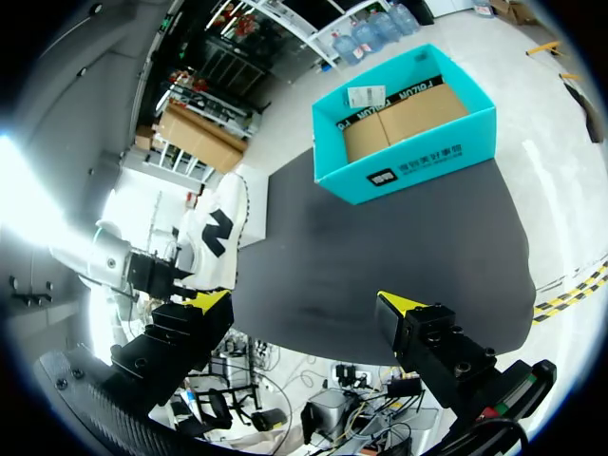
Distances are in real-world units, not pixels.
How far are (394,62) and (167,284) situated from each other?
0.726m

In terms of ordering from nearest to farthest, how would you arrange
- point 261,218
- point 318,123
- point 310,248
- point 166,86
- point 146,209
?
point 318,123 → point 310,248 → point 261,218 → point 166,86 → point 146,209

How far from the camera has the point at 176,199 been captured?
423.4 cm

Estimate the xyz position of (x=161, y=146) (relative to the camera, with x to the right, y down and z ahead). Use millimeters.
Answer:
(-3345, -1795, 3604)

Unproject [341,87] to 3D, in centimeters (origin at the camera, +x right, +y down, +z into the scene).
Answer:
(10.2, -37.2, 45.6)

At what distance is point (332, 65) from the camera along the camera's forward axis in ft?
6.832

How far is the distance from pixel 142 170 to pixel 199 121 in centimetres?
253.8

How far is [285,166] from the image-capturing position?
824 millimetres

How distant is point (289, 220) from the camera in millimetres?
712

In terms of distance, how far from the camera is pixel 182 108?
8.412 feet

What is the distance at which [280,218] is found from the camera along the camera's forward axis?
0.753 m

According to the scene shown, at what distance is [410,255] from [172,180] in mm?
5454

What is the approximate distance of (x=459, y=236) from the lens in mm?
319

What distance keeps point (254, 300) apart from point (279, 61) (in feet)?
12.741

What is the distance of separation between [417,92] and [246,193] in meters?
0.560

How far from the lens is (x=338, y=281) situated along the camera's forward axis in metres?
0.505

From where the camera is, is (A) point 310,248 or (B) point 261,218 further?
(B) point 261,218

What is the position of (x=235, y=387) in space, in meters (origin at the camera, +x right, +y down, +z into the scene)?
(-0.735, 1.737, 1.511)

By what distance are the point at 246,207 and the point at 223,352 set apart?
208.3 cm

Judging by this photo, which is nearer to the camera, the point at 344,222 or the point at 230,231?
the point at 230,231

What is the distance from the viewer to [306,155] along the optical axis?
2.433 feet

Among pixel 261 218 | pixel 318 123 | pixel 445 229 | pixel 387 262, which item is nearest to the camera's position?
pixel 445 229

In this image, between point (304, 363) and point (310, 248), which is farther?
point (304, 363)
